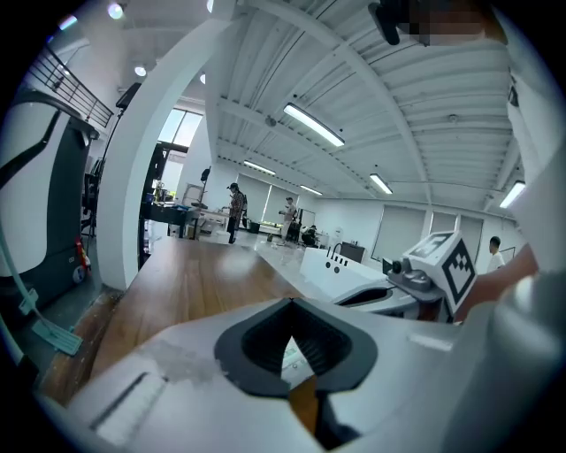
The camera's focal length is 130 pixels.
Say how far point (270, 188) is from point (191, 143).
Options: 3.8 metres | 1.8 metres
3.8 metres
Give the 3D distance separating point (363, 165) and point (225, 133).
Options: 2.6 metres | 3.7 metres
3.7 metres
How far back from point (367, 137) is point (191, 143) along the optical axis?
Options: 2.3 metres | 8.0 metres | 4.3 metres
2.3 metres
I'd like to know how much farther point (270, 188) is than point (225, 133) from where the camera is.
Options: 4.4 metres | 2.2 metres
2.2 metres
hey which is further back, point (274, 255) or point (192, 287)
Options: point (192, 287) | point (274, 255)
point (274, 255)
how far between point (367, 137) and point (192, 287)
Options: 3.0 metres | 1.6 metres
3.0 metres
